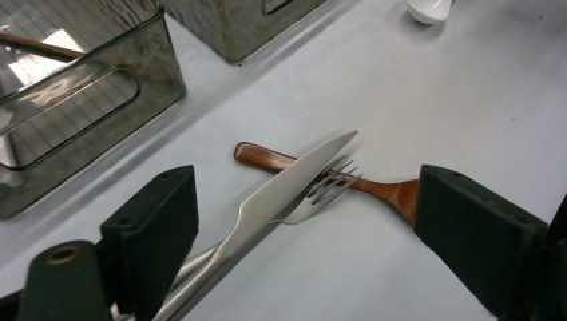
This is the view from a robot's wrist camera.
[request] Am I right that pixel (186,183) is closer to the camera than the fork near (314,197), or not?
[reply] yes
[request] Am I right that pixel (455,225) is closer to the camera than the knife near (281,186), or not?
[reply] yes
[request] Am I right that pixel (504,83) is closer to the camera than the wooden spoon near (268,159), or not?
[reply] no
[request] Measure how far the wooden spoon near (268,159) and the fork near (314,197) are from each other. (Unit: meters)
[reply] 0.042 meters
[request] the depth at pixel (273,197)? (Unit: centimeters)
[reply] 18.7 centimeters
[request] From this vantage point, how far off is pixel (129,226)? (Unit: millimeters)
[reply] 64 millimeters
